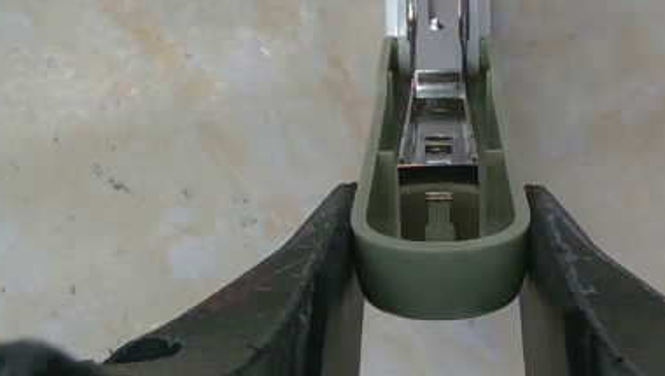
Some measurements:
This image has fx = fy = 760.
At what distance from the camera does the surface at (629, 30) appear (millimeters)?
~219mm
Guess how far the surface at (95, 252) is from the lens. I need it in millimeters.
~239mm
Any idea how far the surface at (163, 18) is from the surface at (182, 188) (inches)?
~2.0in
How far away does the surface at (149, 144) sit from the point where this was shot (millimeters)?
~232mm
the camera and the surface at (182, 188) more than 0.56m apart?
nope
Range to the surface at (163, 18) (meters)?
~0.226m
